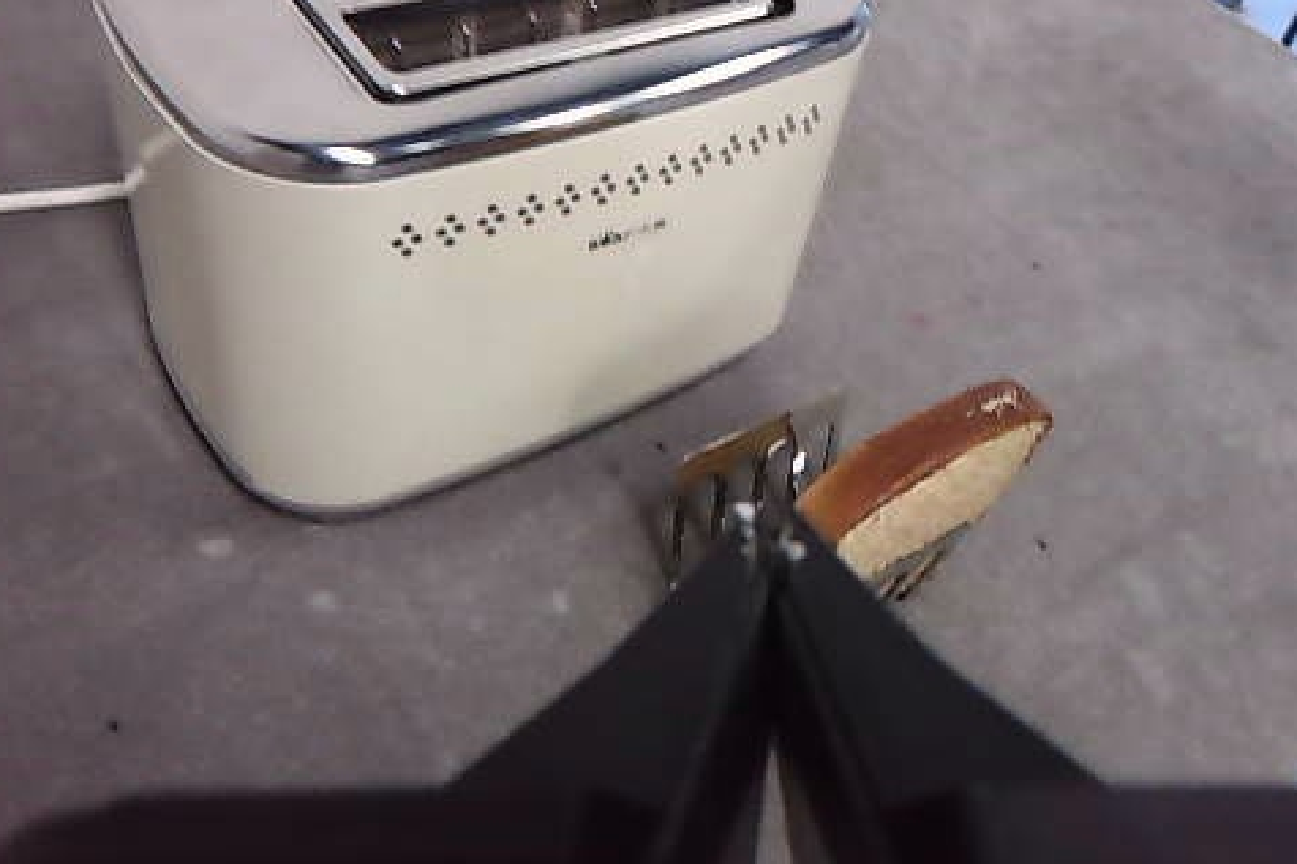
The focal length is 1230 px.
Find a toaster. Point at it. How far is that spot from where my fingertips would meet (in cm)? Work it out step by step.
Where the fingertips would meet: at (769, 551), depth ≈ 13.3 cm
Toaster: at (480, 129), depth ≈ 35.5 cm
Ahead = object depth - fingertip depth = 35.5 - 13.3 = 22.2 cm
Right of the fingertips ≈ -8.3 cm
Down from the fingertips ≈ -7.6 cm
Total distance = √(ahead² + right² + down²) = √(22.2² + (-8.3)² + (-7.6)²) = 24.9 cm
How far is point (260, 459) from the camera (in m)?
0.425
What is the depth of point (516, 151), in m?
0.366
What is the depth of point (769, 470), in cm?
51.0
